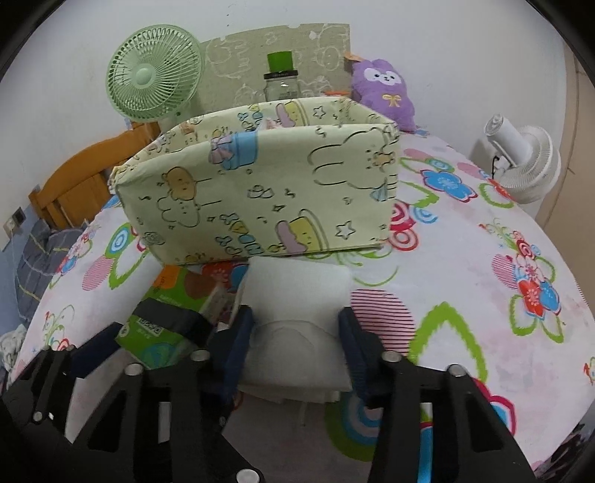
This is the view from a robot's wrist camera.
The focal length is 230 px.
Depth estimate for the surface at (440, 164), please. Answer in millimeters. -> The surface at (440, 164) sits about 283 millimeters away.
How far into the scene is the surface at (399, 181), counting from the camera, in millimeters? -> The surface at (399, 181) sits about 246 millimeters away.
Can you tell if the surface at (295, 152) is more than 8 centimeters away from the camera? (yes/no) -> yes
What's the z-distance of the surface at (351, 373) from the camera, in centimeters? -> About 8.2 centimeters from the camera.
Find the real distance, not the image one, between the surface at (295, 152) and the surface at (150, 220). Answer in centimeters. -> Somewhere around 10.8 centimeters.
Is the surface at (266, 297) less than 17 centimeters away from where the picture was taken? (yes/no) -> yes
